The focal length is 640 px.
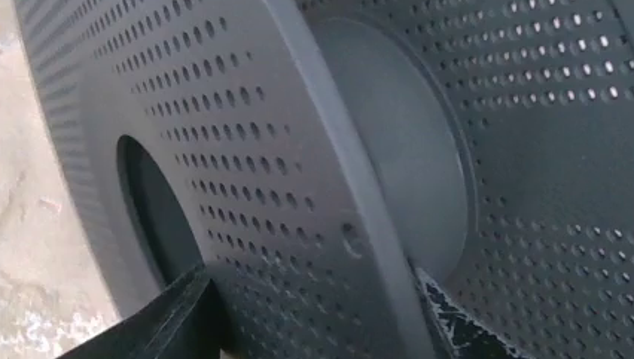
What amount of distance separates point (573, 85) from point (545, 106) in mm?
11

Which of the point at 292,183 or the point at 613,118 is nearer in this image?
the point at 292,183

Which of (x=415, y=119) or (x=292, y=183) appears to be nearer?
(x=292, y=183)

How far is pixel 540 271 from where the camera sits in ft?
0.629

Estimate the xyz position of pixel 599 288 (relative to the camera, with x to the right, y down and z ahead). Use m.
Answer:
(0.079, 0.030, 0.176)

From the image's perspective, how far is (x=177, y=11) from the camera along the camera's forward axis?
0.103m

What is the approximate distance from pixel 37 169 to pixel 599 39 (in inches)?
8.78

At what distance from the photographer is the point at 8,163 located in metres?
0.274

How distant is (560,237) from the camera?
185 mm

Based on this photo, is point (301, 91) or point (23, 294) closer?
point (301, 91)

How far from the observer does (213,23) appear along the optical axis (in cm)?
9.4

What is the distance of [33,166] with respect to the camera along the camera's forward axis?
27.4 centimetres

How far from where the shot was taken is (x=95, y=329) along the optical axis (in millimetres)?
271

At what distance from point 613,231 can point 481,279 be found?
0.051m

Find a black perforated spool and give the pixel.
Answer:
(540, 100)

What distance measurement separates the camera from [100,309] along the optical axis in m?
0.272

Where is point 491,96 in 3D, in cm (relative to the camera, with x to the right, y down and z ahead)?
(5.4, -2.5, 19.3)
